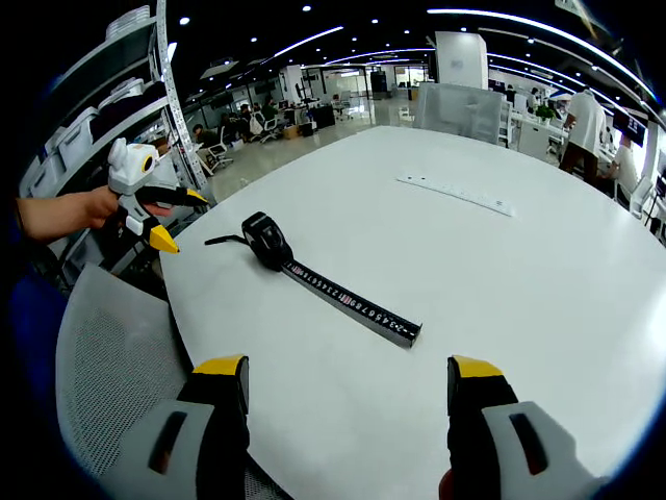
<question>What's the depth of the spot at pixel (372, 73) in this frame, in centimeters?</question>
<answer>Around 505 cm.</answer>
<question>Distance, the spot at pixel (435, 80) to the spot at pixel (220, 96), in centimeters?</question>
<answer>Looks like 630 cm.</answer>
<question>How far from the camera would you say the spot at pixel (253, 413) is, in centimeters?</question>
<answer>About 19 cm from the camera.</answer>
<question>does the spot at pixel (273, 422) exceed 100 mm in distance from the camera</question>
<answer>Yes</answer>
